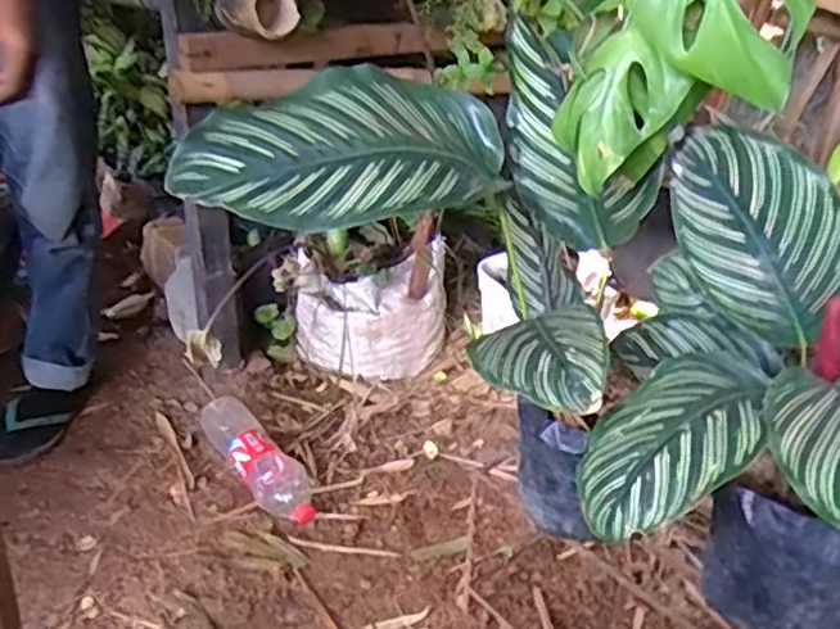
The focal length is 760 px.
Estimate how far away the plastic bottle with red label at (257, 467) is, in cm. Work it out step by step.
Edges: (214, 399), (309, 521)
Physical size ~ 27.2 cm
Size in pixels = sqrt((309 - 214)**2 + (521 - 399)**2) = 155 px
Distance from the camera = focal length * physical size / size in pixels = 760 * 27.2 / 155 = 133.4 cm
